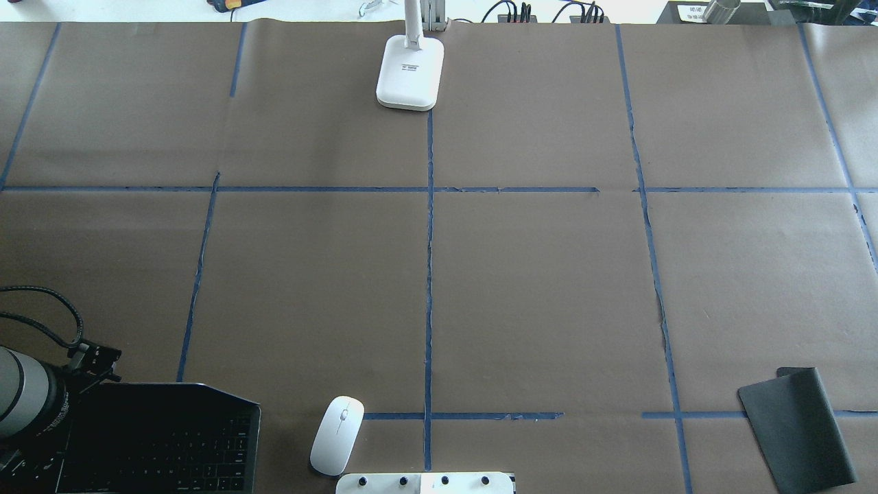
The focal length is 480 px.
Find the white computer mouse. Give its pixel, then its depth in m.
(341, 420), 0.729 m
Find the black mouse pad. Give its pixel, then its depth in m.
(794, 426), 0.755 m
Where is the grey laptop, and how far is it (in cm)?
(123, 438), 73.1 cm
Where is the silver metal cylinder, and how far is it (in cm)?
(719, 12), 107.8 cm
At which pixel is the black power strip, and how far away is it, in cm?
(525, 14), 111.2 cm
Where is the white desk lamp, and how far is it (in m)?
(409, 78), 0.957 m
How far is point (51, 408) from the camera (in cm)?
42.9
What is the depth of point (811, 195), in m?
0.897
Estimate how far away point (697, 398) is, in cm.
76.5
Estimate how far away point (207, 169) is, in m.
0.903
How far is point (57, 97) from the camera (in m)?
0.956
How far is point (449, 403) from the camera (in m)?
0.761
